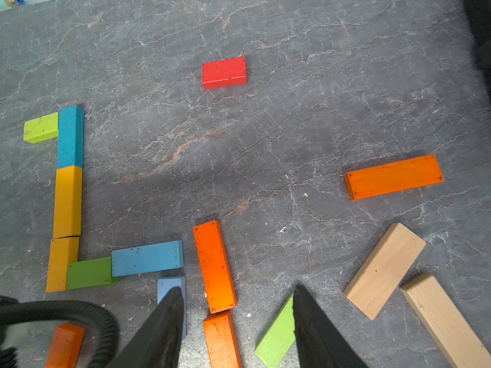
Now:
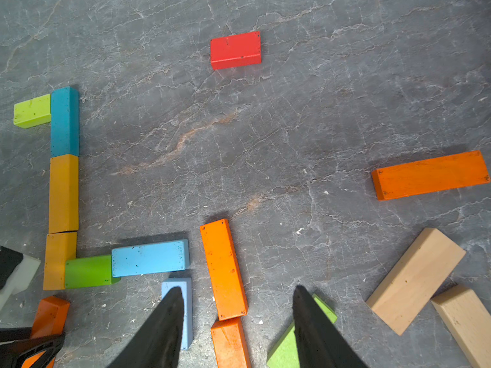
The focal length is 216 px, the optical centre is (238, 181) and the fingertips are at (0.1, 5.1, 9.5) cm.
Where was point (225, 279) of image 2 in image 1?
[215, 276]
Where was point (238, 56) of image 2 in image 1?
[226, 77]
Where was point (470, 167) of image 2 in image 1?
[427, 169]
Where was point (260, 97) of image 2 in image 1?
[246, 112]
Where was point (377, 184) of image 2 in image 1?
[349, 185]
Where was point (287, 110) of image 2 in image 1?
[270, 123]
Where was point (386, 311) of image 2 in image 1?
[359, 298]
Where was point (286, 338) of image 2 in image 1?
[271, 328]
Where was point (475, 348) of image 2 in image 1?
[438, 328]
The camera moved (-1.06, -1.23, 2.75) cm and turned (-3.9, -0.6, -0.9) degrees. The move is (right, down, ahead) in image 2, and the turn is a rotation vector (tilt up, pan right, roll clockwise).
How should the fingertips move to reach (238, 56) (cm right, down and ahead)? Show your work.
Same point in image 1: (226, 77)
Lens distortion: small
With the camera's turn undone = (226, 77) rotated by (3.9, 0.6, 0.9) degrees = (230, 58)
Disparity in x = 230 - 238 = -8 px, too small to triangulate
Depth ≈ 25.3 cm
Right of the camera ≈ -0.1 cm
Down from the camera ≈ -13.7 cm
From the fingertips = (right, down, depth) - fingertips = (-0.1, -13.7, 25.3) - (0.1, 5.1, 9.5) = (-0.2, -18.8, 15.8) cm
Between the fingers? no
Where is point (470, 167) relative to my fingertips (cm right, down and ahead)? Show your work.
Same point in image 1: (427, 169)
Lens distortion: small
With the camera's turn undone = (427, 169) rotated by (3.9, 0.6, 0.9) degrees = (432, 157)
Disparity in x = 432 - 470 = -38 px
Pixels from centre = 432 - 238 = 194 px
Depth = (focal length * move right - pixels from centre * move ahead) / disparity = (216 * (-1.06) - 194 * 2.75) / (-38) = (-228.96 - 533.5) / (-38) = -762.46 / (-38) = 20.1 cm
Right of the camera ≈ 21.7 cm
Down from the camera ≈ -1.1 cm
From the fingertips = (right, down, depth) - fingertips = (21.7, -1.1, 20.1) - (0.1, 5.1, 9.5) = (21.6, -6.2, 10.6) cm
Between the fingers? no
